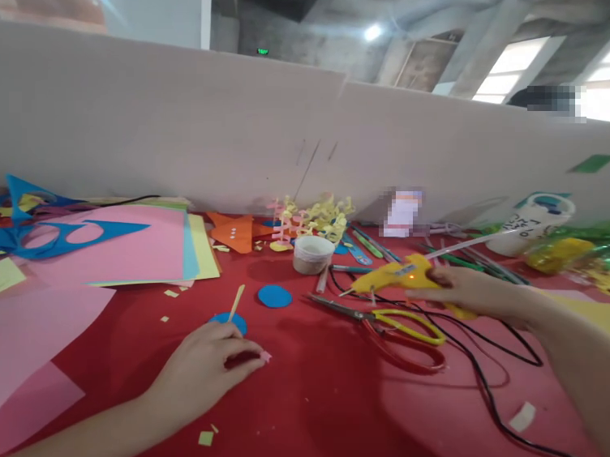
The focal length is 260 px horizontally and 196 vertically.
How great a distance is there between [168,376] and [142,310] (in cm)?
14.9

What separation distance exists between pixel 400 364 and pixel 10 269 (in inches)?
20.80

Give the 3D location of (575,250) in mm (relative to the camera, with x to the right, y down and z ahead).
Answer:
(597, 65, 671)

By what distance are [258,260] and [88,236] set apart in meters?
0.30

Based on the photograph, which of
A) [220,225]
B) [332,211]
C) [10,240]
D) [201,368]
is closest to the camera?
[201,368]

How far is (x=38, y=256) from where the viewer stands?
331 mm

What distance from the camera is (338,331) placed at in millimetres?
368

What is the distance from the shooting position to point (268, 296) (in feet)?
1.31

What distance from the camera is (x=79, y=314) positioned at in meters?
0.28

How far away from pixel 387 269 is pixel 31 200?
27.00 inches

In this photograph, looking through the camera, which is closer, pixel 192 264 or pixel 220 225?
pixel 192 264

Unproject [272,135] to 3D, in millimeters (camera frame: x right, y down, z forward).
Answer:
(-62, -230, 467)

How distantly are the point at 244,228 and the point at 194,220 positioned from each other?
109 millimetres

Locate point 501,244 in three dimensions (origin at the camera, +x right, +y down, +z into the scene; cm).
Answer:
(49.0, 5.3, 73.2)

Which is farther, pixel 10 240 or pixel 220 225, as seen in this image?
pixel 220 225

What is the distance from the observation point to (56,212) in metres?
0.44

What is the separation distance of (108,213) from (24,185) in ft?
0.47

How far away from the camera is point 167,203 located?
20.49 inches

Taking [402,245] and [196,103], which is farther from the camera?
[402,245]

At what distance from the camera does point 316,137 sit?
19.26 inches

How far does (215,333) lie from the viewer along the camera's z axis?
0.879ft

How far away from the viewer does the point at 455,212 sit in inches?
31.13

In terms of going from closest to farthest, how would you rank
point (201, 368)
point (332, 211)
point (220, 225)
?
point (201, 368) < point (220, 225) < point (332, 211)
